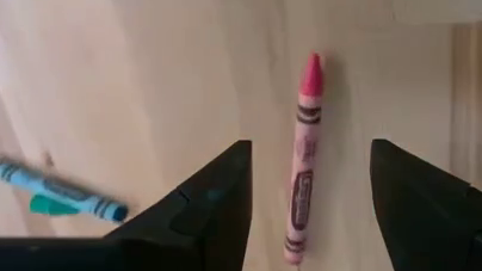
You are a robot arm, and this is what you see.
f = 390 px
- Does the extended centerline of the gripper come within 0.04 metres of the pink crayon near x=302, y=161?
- yes
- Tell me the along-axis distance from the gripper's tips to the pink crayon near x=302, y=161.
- 0.031 metres in the pointing direction.
